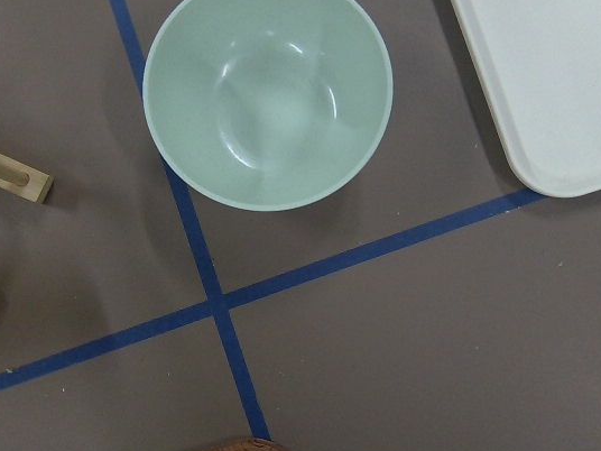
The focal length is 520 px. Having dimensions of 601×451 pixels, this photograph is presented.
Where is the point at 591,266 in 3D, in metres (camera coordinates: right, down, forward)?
(0.180, 0.025, 0.324)

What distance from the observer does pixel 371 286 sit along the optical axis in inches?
12.77

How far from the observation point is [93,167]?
0.333 metres

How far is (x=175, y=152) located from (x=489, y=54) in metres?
0.206

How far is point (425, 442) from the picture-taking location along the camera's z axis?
31.5cm

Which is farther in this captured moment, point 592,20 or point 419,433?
point 592,20

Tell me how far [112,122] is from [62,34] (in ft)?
0.229

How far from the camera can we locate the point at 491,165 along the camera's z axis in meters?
0.330

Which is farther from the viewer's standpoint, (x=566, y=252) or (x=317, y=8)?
(x=566, y=252)

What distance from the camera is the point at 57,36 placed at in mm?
342

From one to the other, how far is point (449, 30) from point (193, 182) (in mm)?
194

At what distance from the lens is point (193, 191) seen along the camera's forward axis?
1.085 feet

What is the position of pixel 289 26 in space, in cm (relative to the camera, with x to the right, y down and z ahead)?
(-0.6, -11.7, 30.9)

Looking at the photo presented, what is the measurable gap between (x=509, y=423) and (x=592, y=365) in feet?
0.204

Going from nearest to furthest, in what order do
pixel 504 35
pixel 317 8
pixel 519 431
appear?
1. pixel 317 8
2. pixel 519 431
3. pixel 504 35

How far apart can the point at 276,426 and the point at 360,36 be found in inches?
9.17

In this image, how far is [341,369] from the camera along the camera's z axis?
0.320 metres

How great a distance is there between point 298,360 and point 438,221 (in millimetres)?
123

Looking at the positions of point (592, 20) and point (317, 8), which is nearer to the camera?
point (317, 8)

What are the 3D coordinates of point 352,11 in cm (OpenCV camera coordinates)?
(2.8, -11.5, 28.2)

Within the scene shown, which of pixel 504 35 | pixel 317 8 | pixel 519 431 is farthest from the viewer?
pixel 504 35

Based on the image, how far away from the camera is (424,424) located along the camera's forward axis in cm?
31.6

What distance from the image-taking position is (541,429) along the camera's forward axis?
1.032 feet
